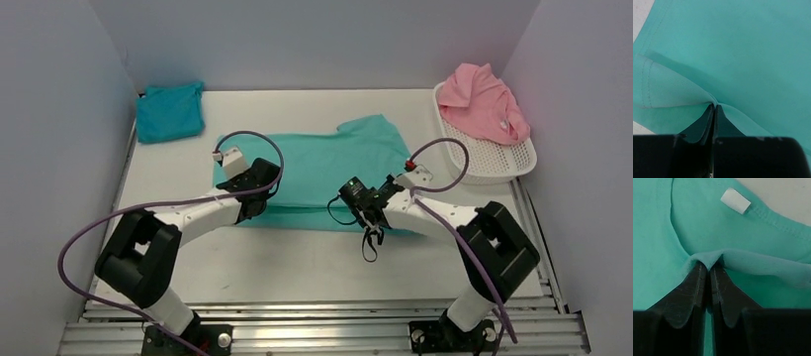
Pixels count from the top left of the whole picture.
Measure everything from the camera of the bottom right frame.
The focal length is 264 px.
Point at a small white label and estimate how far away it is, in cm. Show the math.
Location: (735, 201)
Endpoints: (723, 193), (747, 208)
Apparent size = sqrt((747 - 723)^2 + (208 - 193)^2) = 28 px
Physical size ≈ 2.7 cm
Depth = focal length * physical size / apparent size = 264 * 2.7 / 28 = 25.5 cm
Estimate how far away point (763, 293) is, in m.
0.198
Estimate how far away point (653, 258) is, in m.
0.243
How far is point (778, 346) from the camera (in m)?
0.030
